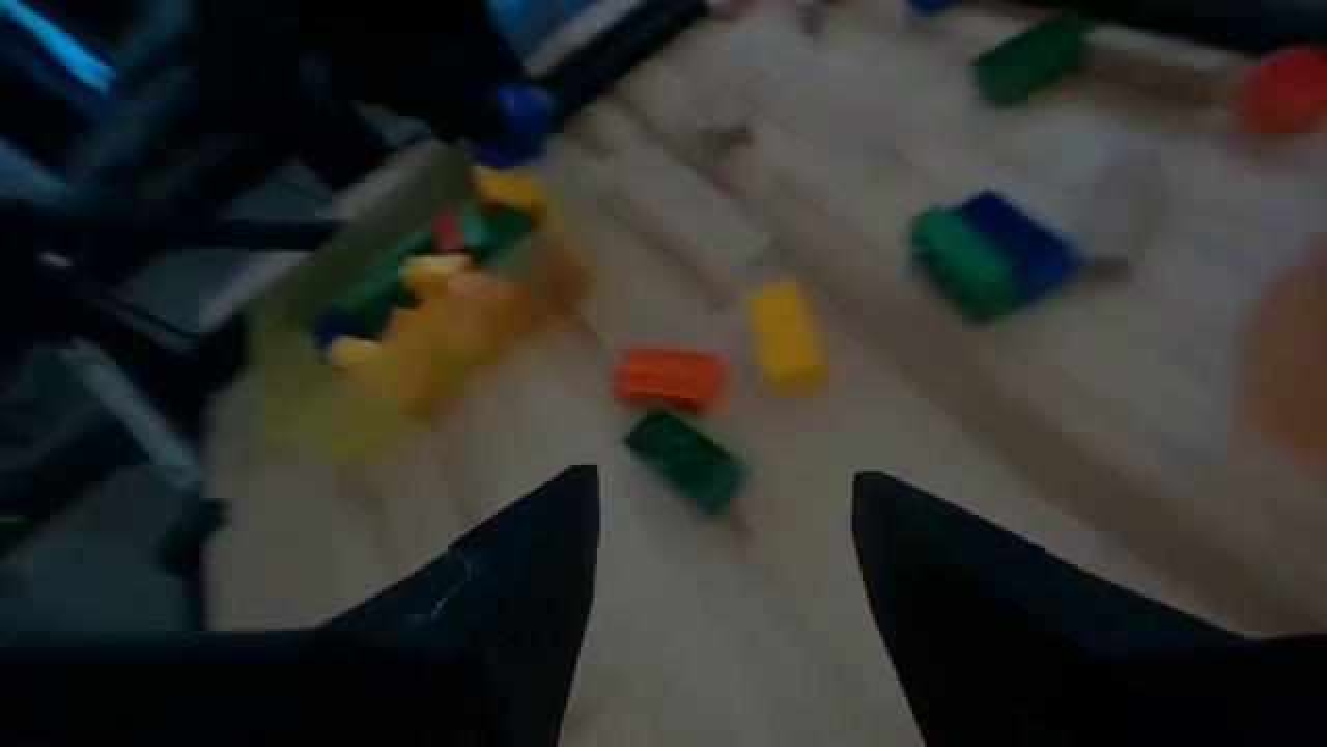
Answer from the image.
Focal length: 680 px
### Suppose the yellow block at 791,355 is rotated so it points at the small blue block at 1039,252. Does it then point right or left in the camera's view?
right

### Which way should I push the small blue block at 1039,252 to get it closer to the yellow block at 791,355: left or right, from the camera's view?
left

